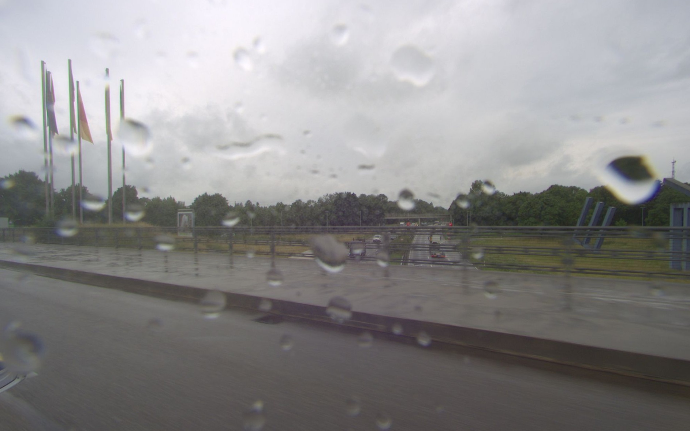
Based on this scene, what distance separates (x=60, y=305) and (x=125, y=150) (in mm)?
49437

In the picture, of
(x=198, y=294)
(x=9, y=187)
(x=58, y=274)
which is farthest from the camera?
(x=9, y=187)

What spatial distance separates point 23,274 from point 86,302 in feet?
21.3

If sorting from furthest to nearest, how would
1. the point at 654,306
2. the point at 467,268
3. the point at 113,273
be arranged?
the point at 113,273 → the point at 467,268 → the point at 654,306

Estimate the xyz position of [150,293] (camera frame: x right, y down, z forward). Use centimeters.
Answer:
(-433, 169, 798)

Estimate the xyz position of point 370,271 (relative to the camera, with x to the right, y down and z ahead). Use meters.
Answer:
(0.65, 1.35, 8.93)

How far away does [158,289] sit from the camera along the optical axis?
26.6 feet

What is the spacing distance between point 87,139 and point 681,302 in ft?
203

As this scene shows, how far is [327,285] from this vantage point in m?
7.37

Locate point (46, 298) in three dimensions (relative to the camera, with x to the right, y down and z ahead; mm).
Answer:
(-6201, 1670, 7446)

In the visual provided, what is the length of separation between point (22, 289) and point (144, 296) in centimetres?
348

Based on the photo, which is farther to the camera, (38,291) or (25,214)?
(25,214)

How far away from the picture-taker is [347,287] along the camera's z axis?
23.5ft

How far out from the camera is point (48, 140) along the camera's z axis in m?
43.1

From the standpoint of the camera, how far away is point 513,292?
20.7 ft

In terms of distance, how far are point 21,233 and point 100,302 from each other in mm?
34074

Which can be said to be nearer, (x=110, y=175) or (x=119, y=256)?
(x=119, y=256)

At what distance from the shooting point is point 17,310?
6380 mm

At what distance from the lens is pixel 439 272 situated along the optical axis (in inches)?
346

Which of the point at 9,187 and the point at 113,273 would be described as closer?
the point at 113,273

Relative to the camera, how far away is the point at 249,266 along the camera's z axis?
10.2 meters

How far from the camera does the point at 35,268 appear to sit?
1228 centimetres

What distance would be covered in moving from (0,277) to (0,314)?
5.87 meters
